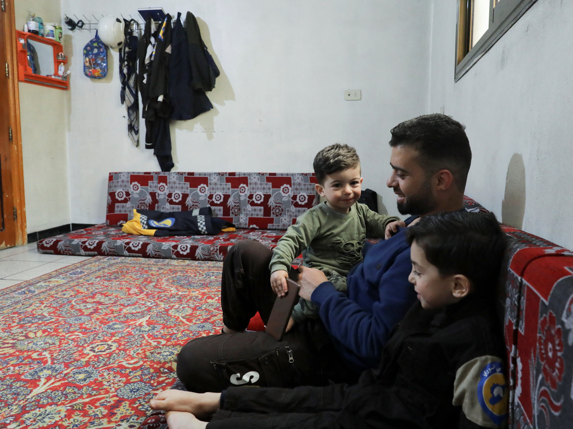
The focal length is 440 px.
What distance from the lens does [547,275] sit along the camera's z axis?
23.1 inches

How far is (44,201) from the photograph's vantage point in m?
4.28

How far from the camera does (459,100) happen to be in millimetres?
2334

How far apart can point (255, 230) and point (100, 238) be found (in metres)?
1.30

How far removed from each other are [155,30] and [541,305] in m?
4.28

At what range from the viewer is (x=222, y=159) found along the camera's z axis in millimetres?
4246

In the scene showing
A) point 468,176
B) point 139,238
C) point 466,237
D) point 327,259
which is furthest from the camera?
point 139,238

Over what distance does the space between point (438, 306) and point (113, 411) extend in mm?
1122

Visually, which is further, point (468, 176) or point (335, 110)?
point (335, 110)

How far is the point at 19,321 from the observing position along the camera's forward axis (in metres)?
2.20

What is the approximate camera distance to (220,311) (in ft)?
7.66

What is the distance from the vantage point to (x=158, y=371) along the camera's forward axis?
170 centimetres

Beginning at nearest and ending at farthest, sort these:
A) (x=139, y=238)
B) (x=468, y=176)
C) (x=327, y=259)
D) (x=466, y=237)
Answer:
(x=466, y=237), (x=327, y=259), (x=468, y=176), (x=139, y=238)

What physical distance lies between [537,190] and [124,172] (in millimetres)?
3864

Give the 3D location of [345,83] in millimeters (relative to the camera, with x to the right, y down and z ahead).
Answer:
(527, -1170, 3949)

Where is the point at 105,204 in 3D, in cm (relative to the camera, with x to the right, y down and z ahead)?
(-186, -10, 454)

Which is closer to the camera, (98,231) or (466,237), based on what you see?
(466,237)

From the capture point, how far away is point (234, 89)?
414 cm

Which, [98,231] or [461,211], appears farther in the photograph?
[98,231]

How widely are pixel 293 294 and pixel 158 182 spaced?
3.20 metres

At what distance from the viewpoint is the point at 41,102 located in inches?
164

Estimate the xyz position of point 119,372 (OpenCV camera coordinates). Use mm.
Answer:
(-639, 605, 1692)

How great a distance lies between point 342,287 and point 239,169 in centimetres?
298
